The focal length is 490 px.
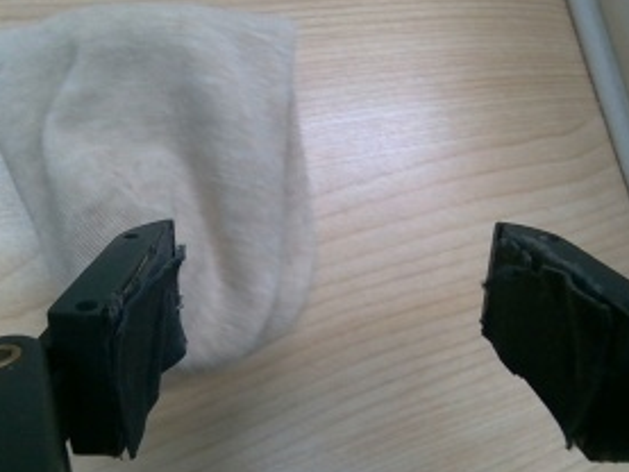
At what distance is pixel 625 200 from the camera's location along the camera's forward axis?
0.20 meters

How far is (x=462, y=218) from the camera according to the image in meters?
0.18

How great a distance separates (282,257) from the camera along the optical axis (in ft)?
0.51

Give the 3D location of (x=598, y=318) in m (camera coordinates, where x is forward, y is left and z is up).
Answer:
(0.076, -0.042, -0.012)

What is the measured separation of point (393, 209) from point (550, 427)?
9.7cm

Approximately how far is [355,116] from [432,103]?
31mm

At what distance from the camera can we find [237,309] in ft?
0.48

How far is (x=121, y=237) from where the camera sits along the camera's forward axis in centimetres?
9.2

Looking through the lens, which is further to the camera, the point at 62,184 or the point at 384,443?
the point at 384,443

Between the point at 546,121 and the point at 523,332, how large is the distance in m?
0.13

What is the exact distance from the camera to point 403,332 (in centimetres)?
16.7

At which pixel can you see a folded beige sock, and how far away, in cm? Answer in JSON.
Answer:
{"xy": [166, 169], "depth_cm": 14.2}

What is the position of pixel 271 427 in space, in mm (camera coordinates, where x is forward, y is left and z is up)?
(150, 13, -59)

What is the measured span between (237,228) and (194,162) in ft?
0.08

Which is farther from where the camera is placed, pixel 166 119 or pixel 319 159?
pixel 319 159

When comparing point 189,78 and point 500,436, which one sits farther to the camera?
point 500,436

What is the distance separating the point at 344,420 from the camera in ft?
0.52

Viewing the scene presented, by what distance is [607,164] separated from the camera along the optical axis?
203 mm
